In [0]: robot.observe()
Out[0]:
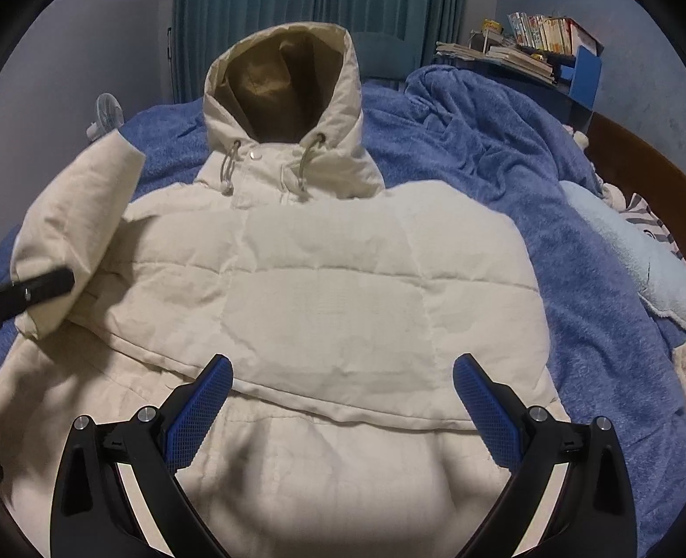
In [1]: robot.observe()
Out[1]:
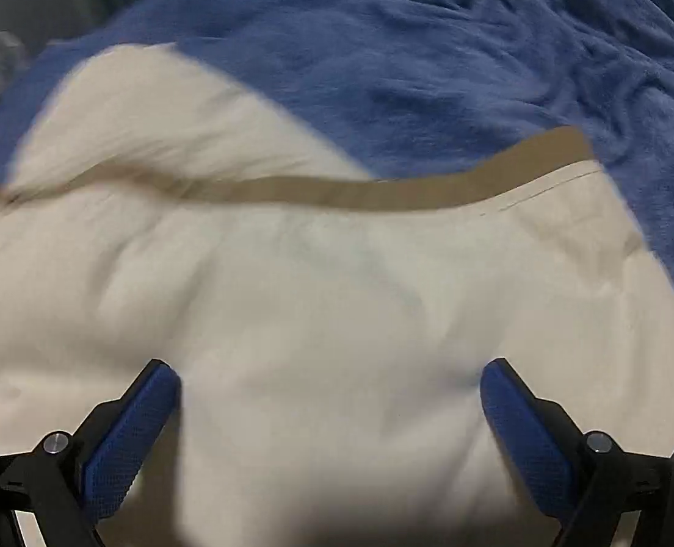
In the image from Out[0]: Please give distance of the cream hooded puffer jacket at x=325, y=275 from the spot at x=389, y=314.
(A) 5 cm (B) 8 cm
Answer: A
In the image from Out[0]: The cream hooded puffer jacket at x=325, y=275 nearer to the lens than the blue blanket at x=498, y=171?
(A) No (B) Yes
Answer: B
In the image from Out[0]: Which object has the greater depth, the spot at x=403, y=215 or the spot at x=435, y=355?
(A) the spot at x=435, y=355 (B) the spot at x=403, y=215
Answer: B
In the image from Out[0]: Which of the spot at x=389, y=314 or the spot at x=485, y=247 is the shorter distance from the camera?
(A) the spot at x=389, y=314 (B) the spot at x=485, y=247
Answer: A
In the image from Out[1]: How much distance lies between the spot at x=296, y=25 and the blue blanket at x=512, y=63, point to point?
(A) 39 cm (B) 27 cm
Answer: B
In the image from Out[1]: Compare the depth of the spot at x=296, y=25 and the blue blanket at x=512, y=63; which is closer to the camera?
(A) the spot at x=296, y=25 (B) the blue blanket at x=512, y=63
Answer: B
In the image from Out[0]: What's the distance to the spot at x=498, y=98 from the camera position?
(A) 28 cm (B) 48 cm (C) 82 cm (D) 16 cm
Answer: B
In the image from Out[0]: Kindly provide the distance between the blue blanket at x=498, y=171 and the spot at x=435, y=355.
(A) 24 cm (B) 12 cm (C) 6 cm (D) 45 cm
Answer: D
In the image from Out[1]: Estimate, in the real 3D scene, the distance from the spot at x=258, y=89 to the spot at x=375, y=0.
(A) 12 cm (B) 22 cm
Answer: B
